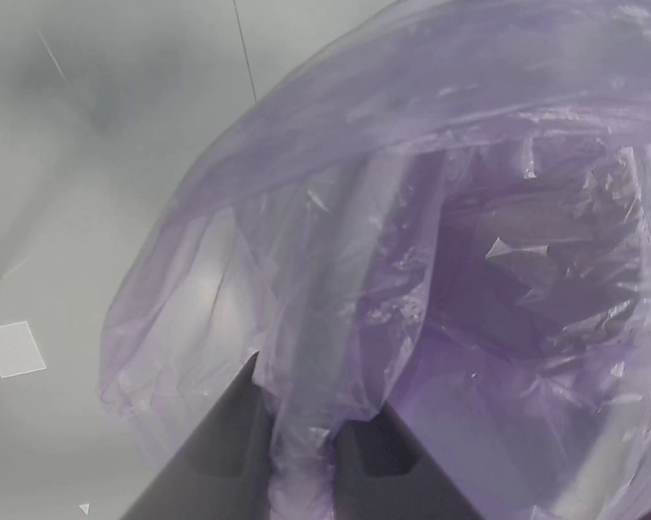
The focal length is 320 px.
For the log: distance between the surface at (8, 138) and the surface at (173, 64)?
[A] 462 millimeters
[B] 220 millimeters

[B] 220 millimeters

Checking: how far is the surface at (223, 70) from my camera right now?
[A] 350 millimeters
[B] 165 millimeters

[A] 350 millimeters

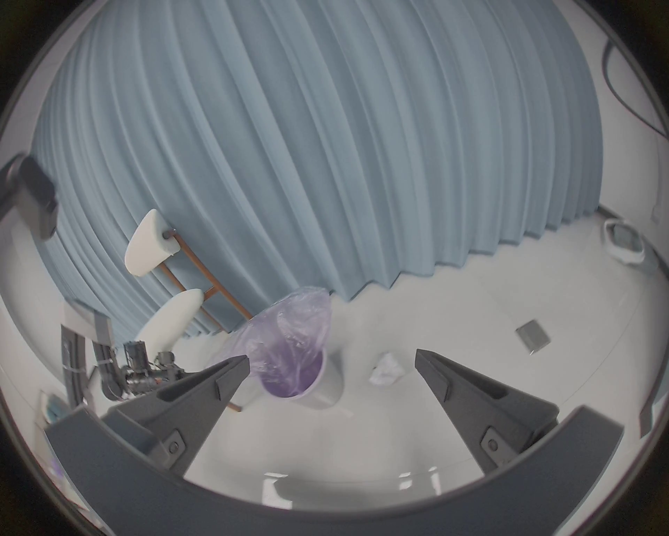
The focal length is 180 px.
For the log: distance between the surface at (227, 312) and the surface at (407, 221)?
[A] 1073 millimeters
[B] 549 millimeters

[A] 1073 millimeters

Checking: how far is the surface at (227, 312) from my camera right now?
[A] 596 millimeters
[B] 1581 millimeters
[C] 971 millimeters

[C] 971 millimeters

